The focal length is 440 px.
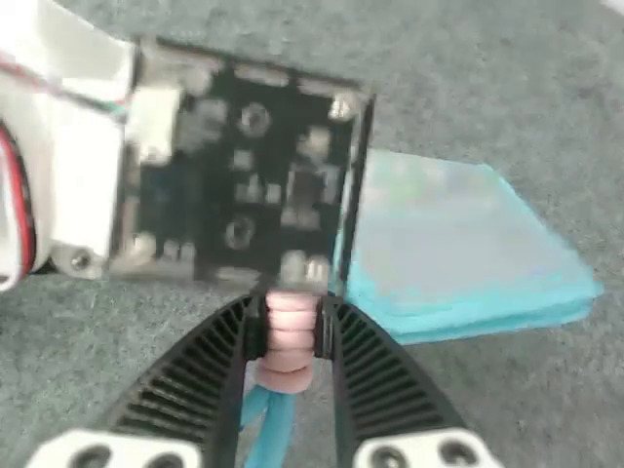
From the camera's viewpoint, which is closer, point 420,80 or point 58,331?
point 58,331

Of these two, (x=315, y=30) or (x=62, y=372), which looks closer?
(x=62, y=372)

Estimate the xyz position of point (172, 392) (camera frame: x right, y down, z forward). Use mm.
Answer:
(-30, 32, 88)

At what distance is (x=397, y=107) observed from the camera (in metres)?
0.344

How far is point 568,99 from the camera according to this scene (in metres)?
0.376

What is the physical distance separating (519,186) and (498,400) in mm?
163

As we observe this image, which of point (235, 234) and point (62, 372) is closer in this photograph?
point (235, 234)

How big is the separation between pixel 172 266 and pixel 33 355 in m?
0.254

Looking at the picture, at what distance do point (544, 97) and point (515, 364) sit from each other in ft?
0.725

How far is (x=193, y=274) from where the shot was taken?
7.4 cm

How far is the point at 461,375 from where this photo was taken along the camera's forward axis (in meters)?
0.312

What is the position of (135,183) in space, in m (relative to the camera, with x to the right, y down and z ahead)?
(-0.030, -0.008, 0.070)

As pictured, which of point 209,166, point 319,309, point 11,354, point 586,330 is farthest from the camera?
point 586,330

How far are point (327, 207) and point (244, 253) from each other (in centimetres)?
1.6

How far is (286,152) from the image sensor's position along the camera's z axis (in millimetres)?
73

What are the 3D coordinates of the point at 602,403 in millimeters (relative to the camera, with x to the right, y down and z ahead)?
(209, 126, 328)

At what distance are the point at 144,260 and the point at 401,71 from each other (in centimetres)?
32.2

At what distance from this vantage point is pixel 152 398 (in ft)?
0.282

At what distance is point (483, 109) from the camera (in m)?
0.358

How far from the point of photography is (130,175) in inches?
2.75

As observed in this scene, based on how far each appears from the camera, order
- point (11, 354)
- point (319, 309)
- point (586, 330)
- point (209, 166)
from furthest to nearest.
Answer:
point (586, 330), point (11, 354), point (319, 309), point (209, 166)

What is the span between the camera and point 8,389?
26.1cm
